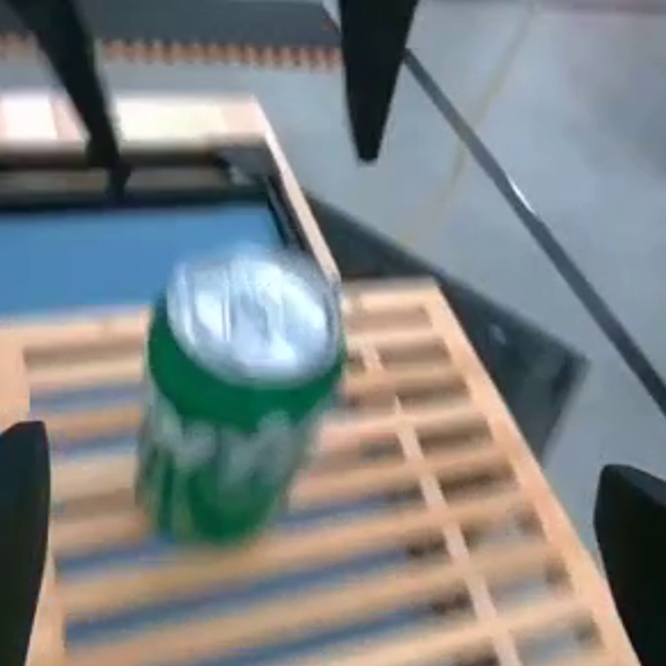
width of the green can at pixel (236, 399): 2.4 in.
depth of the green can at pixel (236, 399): 9.1 in.
